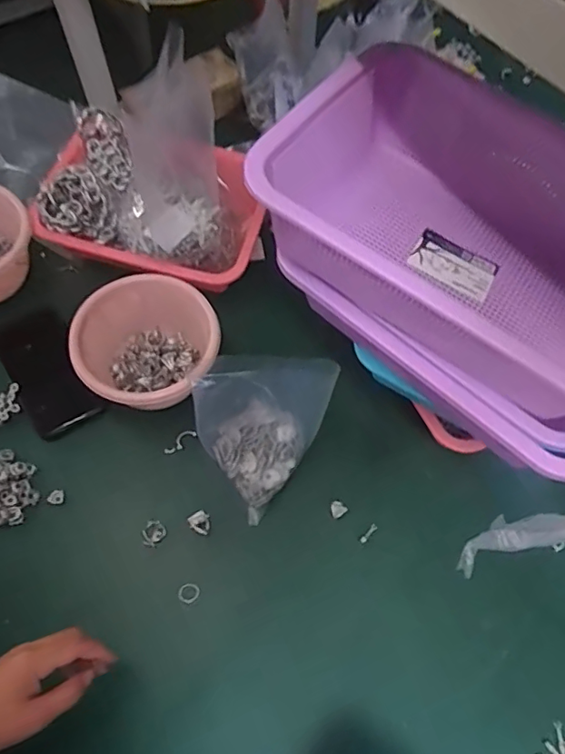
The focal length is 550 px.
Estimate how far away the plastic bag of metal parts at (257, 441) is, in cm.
55.5
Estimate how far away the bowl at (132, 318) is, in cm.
61.7
